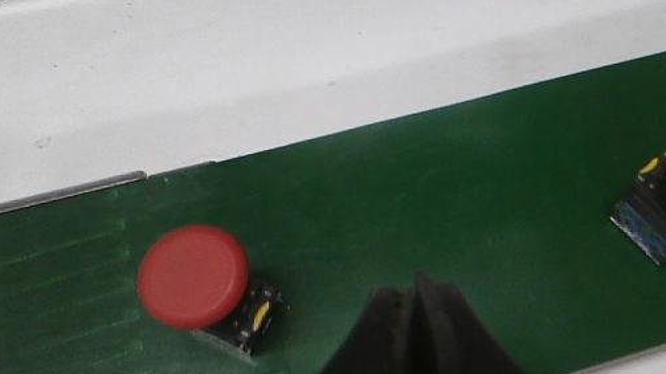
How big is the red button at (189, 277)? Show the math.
Actual span ≈ 3.9 cm
Edge pixels: (138, 277), (246, 277)
Span in the image = 246 - 138 = 108 px
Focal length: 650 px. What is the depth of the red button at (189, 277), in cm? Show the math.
Distance = focal length * actual span / span in the image = 650 * 3.9 / 108 = 23.5 cm
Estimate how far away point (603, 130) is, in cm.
34.1
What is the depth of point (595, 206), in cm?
32.5
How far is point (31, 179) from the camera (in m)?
0.388
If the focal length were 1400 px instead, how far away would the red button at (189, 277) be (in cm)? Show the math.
Distance = focal length * actual span / span in the image = 1400 * 3.9 / 108 = 50.6 cm
